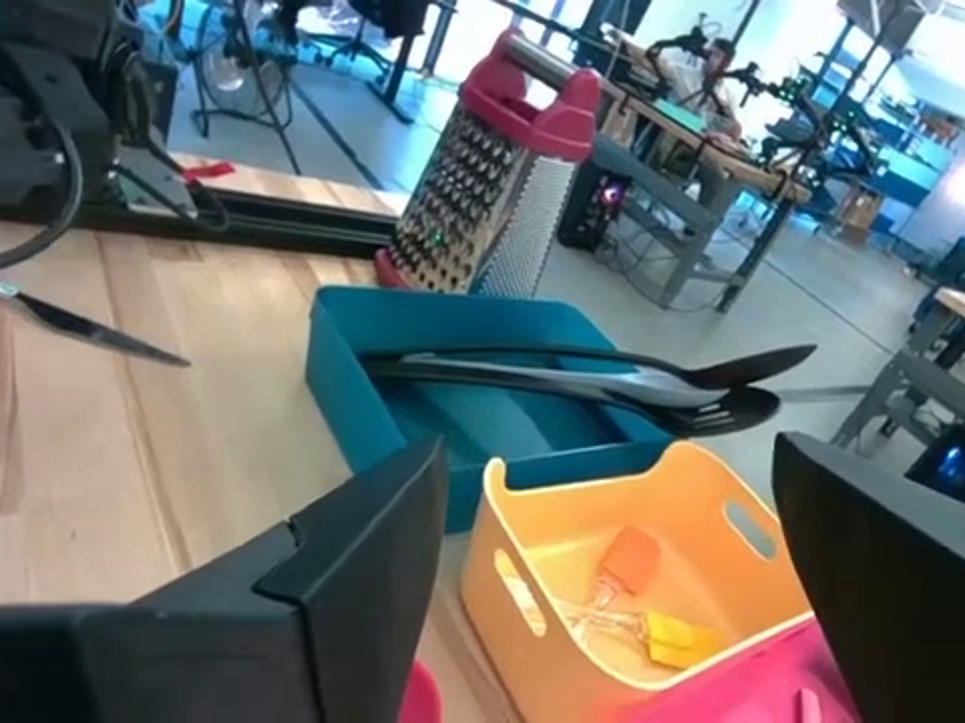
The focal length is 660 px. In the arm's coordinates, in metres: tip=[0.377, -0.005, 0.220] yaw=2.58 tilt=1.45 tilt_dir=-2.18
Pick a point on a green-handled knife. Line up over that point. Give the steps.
Green-handled knife: pixel (63, 320)
Where the gripper would land: below the image
Gap right in the image ~ -0.267 m
Gap up in the image ~ 0.285 m
Image right, in the arm's axes = (cos(yaw), sin(yaw)) = (cos(2.58), sin(2.58)) = (-0.846, 0.533)
Image up, in the arm's axes = (-sin(yaw), cos(yaw)) = (-0.533, -0.846)
Move = gap right * image right + gap up * image up = -0.267 * (-0.846, 0.533) + 0.285 * (-0.533, -0.846) = (0.074, -0.383) m
Goal = tip + move = (0.377, -0.005) + (0.074, -0.383) = (0.451, -0.388) m
Length of the move = sqrt(0.074**2 + (-0.383)**2) = 0.390 m
Lined up to begin with (within 0.02 m)? 0.390 >= 0.02, so no
